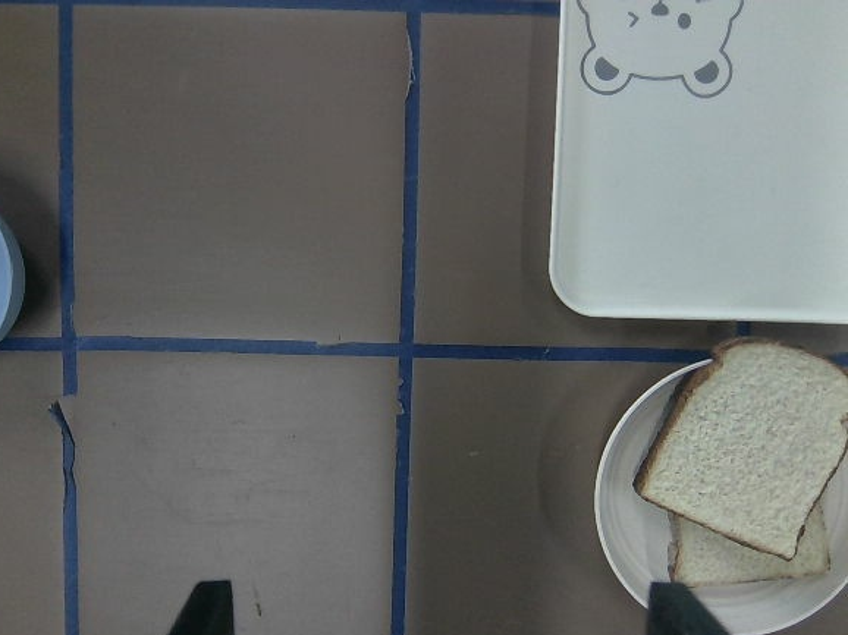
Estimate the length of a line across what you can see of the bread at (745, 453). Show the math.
Real size ~ 13.1 cm
Edges: (709, 527), (797, 349)
Apparent size = sqrt((797 - 709)**2 + (527 - 349)**2) = 199 px
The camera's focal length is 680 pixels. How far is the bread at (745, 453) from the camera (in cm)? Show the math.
Depth = focal length * real size / apparent size = 680 * 13.1 / 199 = 44.8 cm
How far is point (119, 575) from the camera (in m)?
0.50
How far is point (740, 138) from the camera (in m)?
0.47
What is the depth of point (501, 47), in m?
0.47
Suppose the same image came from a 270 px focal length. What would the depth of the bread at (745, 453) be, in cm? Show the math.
Depth = focal length * real size / apparent size = 270 * 13.1 / 199 = 17.8 cm
